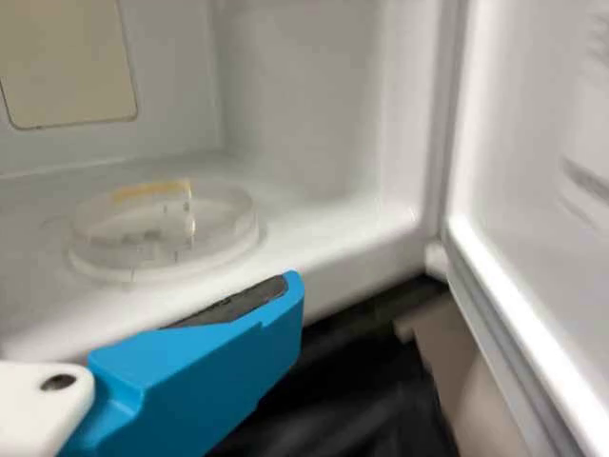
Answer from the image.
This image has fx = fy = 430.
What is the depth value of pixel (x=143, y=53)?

37 cm

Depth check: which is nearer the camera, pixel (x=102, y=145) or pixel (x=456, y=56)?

pixel (x=456, y=56)

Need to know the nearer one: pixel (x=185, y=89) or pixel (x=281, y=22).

pixel (x=281, y=22)

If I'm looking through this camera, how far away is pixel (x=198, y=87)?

39 cm

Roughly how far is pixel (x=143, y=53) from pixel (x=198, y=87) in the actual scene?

5 cm

